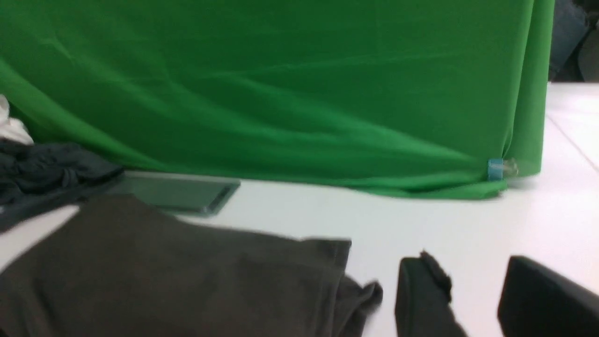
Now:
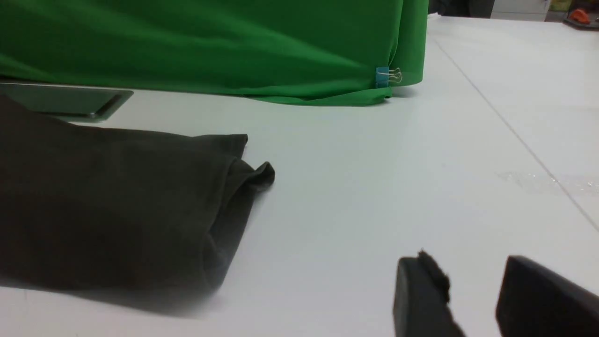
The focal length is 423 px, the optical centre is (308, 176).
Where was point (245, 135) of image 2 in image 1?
[349, 241]
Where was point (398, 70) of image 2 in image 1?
[513, 161]
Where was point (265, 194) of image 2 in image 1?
[374, 316]
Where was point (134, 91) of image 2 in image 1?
[241, 183]
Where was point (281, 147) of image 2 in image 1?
[388, 254]
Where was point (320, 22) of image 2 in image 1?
[426, 116]
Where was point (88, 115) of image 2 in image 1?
[201, 209]
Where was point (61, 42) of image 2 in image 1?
[180, 138]
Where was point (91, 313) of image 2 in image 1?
out of view
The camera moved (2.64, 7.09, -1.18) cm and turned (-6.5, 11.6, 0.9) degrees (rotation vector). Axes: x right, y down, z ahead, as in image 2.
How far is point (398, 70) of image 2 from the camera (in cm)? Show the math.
Match in image 1: (513, 161)
Lens distortion: small
With the camera's turn undone = (513, 161) rotated by (6.5, -11.6, -0.9) degrees = (416, 113)
Disparity in y = 113 - 70 = 43 px
Pixels from centre = 113 - 176 = -63 px
Depth = (focal length · move down - pixels from centre · move ahead) / disparity = (423 · 7.09 - (-63) · (-1.18)) / 43 = (2999.07 - 74.34) / 43 = 2924.73 / 43 = 68.0 cm
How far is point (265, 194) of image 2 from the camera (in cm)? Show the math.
Match in image 1: (374, 316)
Lens distortion: small
With the camera's turn undone = (374, 316) rotated by (6.5, -11.6, -0.9) degrees = (289, 263)
Disparity in y = 263 - 194 = 69 px
Pixels from centre = 263 - 176 = 87 px
Depth = (focal length · move down - pixels from centre · move ahead) / disparity = (423 · 7.09 - 87 · (-1.18)) / 69 = (2999.07 - (-102.66)) / 69 = 3101.73 / 69 = 45.0 cm
